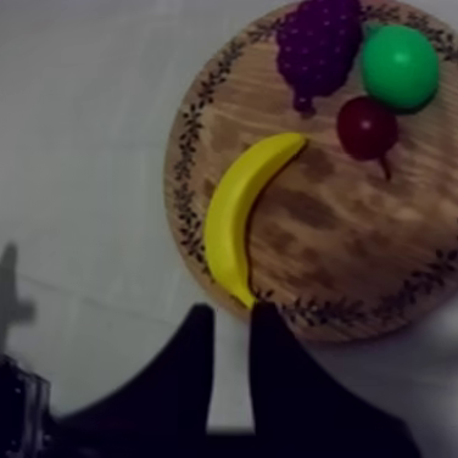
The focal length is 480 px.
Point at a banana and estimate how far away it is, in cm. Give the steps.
Pixel: (235, 207)
Endpoints: (222, 288), (269, 136)
Size in the image = √((269 − 222)² + (288 − 136)²) = 159 px
Physical size ≈ 13.0 cm
Depth = focal length × physical size ÷ size in the image = 480 × 13.0 ÷ 159 = 39.2 cm
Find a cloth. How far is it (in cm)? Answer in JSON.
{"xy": [10, 146], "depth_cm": 59.1}
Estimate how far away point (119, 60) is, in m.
0.528
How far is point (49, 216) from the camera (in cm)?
52.5
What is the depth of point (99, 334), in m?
0.461
